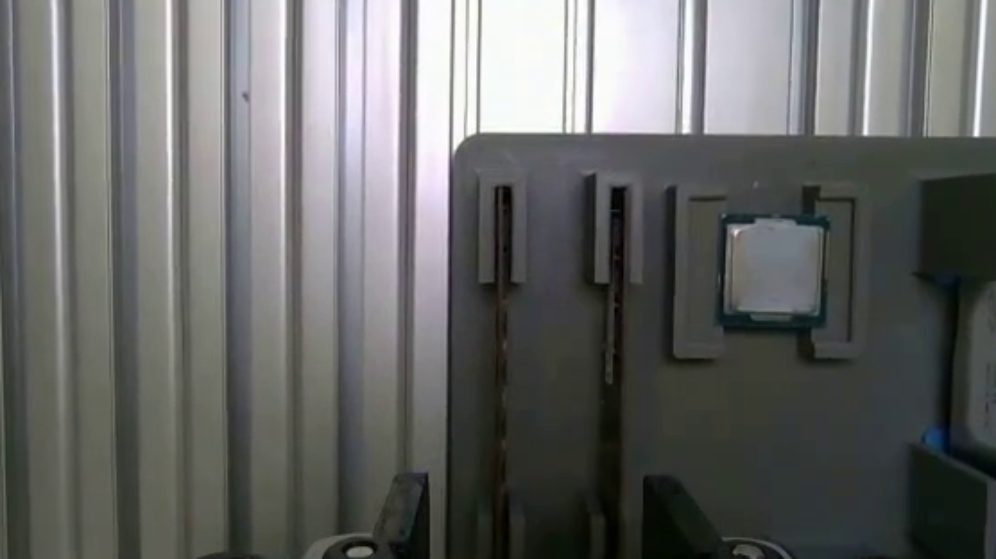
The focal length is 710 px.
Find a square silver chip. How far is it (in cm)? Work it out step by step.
Position in the image: (774, 253)
Opposite edges: (772, 325), (774, 218)
Size in the image = √((774 - 772)² + (325 - 218)²) = 107 px
Real size ≈ 3.5 cm
Depth = focal length × real size / size in the image = 710 × 3.5 / 107 = 23.2 cm
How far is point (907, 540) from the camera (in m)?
0.246
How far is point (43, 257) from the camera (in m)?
0.245
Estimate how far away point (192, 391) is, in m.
0.248
